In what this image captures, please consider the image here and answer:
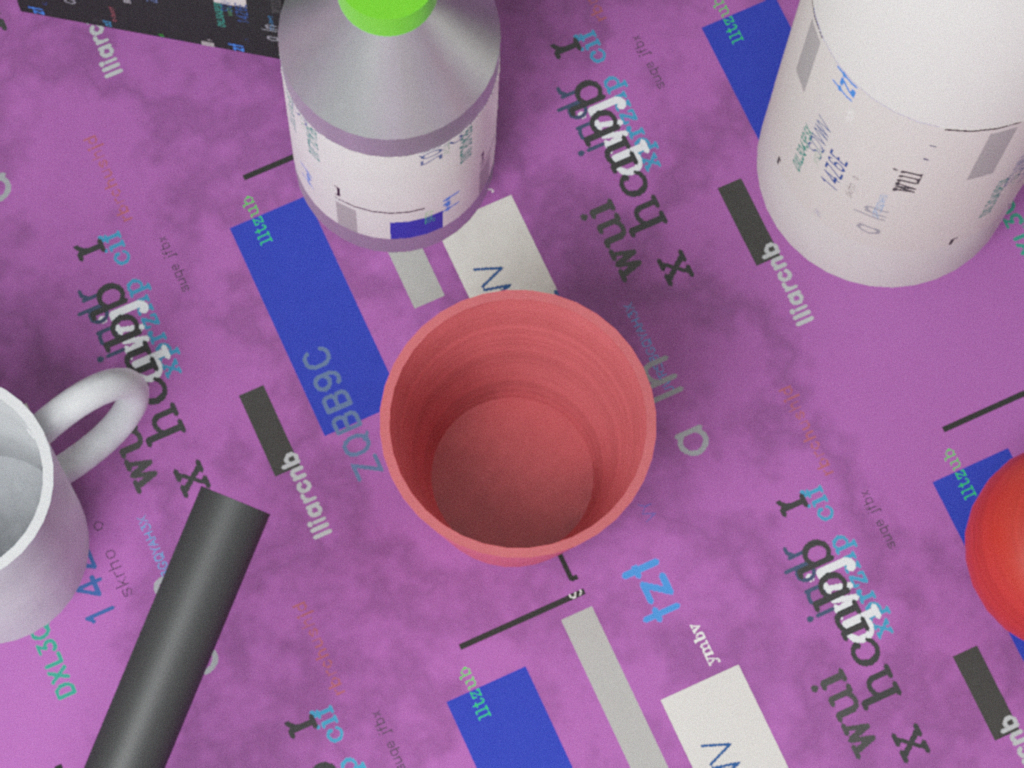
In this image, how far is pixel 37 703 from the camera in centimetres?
96.5

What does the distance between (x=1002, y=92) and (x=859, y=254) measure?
15.6 cm

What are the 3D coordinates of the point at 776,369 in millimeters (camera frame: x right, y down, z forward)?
(89, -5, 1001)

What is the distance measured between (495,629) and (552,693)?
0.028m

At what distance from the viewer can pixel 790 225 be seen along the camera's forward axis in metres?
0.999

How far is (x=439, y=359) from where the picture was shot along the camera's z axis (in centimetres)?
94.3

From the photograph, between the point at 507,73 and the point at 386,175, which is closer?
the point at 386,175

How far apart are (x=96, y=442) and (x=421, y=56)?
17.5cm

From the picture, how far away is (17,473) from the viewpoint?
0.981 metres

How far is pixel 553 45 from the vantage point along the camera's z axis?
1029mm

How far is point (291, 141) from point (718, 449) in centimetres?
17.5

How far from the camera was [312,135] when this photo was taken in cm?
92.6

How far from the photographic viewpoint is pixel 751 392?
998 mm

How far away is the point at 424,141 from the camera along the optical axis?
90.7 cm

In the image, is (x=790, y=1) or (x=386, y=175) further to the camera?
(x=790, y=1)

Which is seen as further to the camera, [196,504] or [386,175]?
[386,175]

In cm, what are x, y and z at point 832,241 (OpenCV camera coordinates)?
(10.6, -4.7, 98.2)
